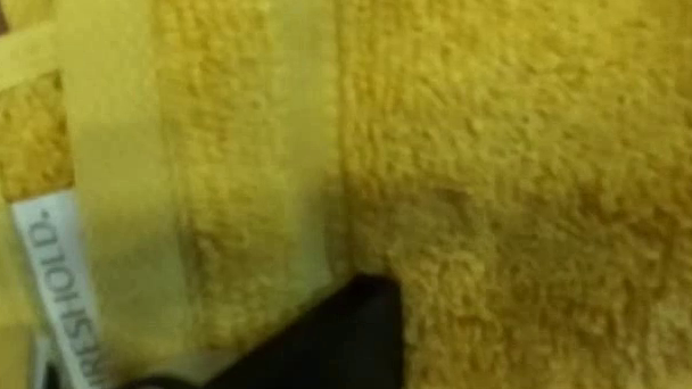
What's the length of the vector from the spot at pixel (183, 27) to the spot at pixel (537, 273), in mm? 69
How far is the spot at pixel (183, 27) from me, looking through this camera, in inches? 5.1
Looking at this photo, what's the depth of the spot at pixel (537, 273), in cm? 13.8
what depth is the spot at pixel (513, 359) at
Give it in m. 0.143
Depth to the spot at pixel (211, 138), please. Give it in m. 0.133
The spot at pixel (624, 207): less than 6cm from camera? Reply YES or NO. NO
